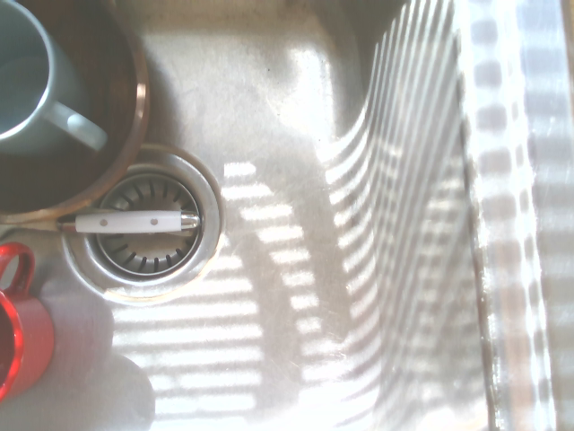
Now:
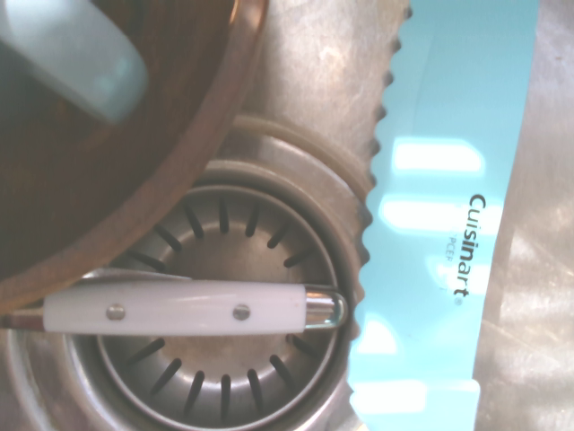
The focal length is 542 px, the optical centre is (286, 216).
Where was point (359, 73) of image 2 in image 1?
[203, 124]
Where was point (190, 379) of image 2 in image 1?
[141, 258]
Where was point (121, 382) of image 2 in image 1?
[109, 258]
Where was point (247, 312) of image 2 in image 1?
[156, 222]
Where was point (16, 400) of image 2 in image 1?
[66, 265]
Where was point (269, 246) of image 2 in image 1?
[174, 201]
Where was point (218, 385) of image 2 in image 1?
[153, 260]
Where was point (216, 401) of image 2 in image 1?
[152, 266]
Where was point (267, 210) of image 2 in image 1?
[168, 184]
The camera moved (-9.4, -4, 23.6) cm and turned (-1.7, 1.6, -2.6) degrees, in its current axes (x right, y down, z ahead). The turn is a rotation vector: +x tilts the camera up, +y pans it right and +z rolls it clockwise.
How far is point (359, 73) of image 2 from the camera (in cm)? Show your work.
Same point in image 1: (203, 124)
Lens distortion: small
Corrected for the turn = (203, 124) rotated by (1.7, -1.6, 2.6) degrees = (192, 103)
Parallax in x = 192 - 359 = -167 px
Pixels from centre = 192 - 286 = -94 px
Depth = (focal length × move right - pixels from centre × move ahead) / parallax = (542 × (-9.4) - (-94) × 23.6) / (-167) = (-5094.8 - (-2218.4)) / (-167) = -2876.4 / (-167) = 17.2 cm
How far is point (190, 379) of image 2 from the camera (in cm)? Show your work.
Same point in image 1: (141, 258)
Lens distortion: small
Corrected for the turn = (141, 258) rotated by (1.7, -1.6, 2.6) degrees = (124, 235)
Parallax in y = 235 - 379 = -144 px
Pixels from centre = 235 - 216 = 19 px
Depth = (focal length × move down - pixels from centre × move ahead) / parallax = (542 × (-4) - 19 × 23.6) / (-144) = (-2168 - 448.4) / (-144) = -2616.4 / (-144) = 18.2 cm
